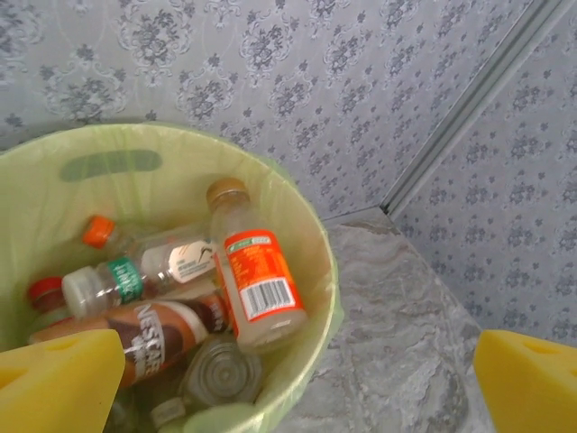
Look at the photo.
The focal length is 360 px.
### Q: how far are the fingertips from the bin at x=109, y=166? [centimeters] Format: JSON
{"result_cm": 29.6}

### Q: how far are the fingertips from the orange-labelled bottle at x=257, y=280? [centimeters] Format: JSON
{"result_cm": 18.0}

